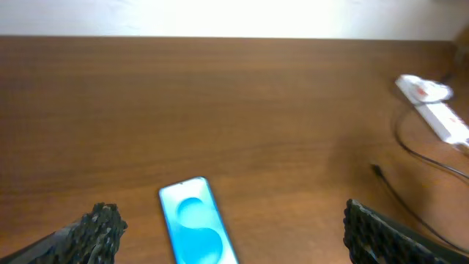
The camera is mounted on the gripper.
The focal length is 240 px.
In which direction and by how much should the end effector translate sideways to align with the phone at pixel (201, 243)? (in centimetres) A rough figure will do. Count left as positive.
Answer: 5
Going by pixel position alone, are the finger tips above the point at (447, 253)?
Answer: Yes.
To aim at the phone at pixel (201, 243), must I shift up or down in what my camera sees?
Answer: down
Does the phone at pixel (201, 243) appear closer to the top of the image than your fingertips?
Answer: No.
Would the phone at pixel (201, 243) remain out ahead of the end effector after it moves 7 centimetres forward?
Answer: Yes.
